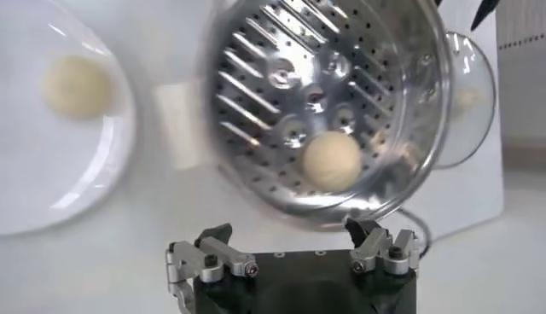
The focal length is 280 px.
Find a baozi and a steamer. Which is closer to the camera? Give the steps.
Baozi: pixel (332, 159), depth: about 33.3 cm
Steamer: pixel (417, 129), depth: about 37.6 cm
Depths: 33.3 < 37.6
Closer to the camera: baozi
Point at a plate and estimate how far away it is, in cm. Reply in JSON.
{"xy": [51, 192], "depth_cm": 39.9}
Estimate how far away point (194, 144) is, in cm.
27.6
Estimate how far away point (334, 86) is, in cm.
36.2
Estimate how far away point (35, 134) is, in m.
0.387
